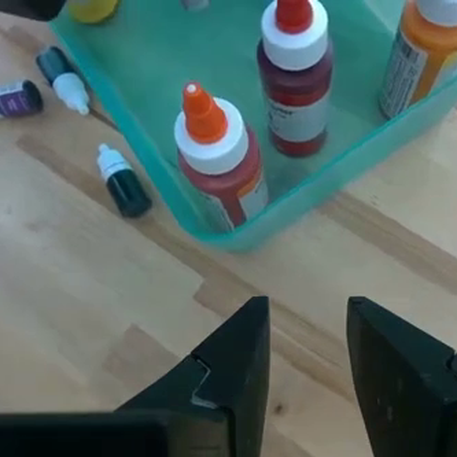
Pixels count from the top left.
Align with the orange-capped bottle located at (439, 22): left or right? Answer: right
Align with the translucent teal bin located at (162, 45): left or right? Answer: left
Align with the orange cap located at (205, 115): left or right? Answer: left
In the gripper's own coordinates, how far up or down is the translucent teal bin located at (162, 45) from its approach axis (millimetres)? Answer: up: 76
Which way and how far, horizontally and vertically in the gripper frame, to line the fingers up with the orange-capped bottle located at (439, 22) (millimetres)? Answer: right: 60; up: 78
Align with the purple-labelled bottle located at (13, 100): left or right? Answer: left
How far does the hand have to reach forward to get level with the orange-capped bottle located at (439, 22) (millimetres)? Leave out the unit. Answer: 118
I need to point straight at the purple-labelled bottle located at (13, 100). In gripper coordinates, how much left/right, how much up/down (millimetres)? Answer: left: 172; up: 43
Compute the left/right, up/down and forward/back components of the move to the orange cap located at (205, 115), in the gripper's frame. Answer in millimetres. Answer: left: 35; up: 43; forward: 68
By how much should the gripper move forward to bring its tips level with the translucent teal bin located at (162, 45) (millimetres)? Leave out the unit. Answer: 226
